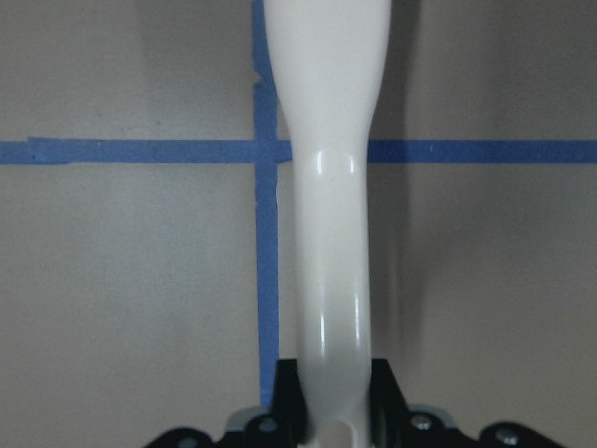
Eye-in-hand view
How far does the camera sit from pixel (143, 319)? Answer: About 21.2cm.
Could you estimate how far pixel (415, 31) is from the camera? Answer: About 17.9cm.
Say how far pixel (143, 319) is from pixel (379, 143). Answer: About 13.7cm.
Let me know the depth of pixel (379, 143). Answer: About 19.1cm.
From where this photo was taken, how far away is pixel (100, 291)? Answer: About 20.8cm.
